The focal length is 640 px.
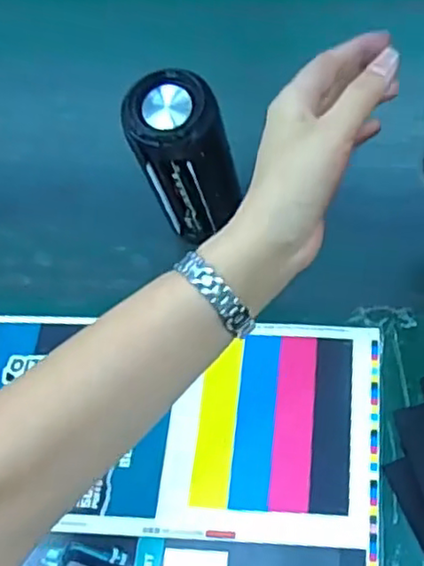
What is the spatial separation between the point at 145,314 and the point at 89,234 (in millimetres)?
238

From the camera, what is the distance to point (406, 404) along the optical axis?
1.413ft

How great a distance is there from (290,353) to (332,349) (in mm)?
31

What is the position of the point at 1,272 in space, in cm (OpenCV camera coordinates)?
(-16.8, -0.6, 55.2)

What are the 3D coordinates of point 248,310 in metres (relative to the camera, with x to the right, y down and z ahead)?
(0.022, 0.016, 0.360)

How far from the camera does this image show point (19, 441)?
0.315m

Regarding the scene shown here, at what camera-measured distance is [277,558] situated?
0.397 meters

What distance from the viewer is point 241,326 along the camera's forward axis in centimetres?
36.0

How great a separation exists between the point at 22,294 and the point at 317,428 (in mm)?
261

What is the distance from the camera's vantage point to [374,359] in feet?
1.481

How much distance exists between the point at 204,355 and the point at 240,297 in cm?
3.7

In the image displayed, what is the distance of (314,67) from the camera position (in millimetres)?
387

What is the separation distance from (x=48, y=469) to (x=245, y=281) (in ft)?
0.449

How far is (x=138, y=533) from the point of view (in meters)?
0.422

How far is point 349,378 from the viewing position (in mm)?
446

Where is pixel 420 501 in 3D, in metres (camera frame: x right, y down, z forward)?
(0.137, 0.144, 0.397)

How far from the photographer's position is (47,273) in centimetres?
54.8
